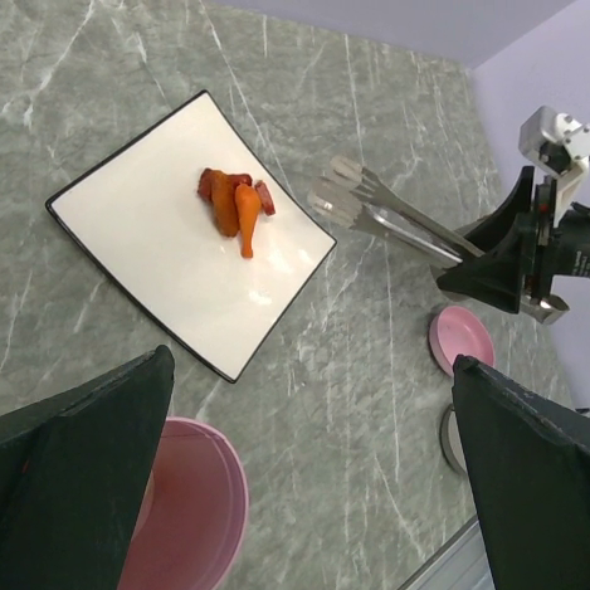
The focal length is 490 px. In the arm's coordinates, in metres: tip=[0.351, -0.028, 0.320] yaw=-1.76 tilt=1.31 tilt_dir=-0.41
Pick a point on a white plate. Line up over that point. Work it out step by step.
White plate: at (135, 213)
Going straight down, the gripper lands at: (71, 431)
Error right in the picture ≈ 0.015 m
Error up in the picture ≈ 0.188 m
Picture right, in the arm's axes = (cos(yaw), sin(yaw)) = (cos(-1.76), sin(-1.76)) = (-0.188, -0.982)
Picture up, in the arm's axes = (-sin(yaw), cos(yaw)) = (0.982, -0.188)
Move = error right × picture right + error up × picture up = 0.015 × (-0.188, -0.982) + 0.188 × (0.982, -0.188) = (0.182, -0.050) m
Target = tip + move = (0.351, -0.028) + (0.182, -0.050) = (0.533, -0.078) m
Length of the move = √(0.182² + (-0.050)²) = 0.189 m
Lined up to begin with (within 0.02 m)? 0.189 ≥ 0.02, so no
